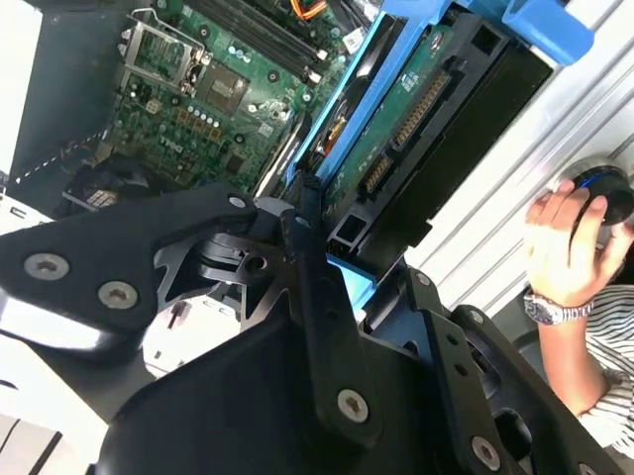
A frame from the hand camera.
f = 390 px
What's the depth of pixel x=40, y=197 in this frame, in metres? 0.313
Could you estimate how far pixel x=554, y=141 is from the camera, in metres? 0.421
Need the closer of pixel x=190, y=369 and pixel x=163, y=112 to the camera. pixel x=190, y=369
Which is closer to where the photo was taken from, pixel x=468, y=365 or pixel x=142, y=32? pixel x=468, y=365
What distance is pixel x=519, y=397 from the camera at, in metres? 0.096
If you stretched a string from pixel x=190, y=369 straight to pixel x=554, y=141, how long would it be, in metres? 0.470
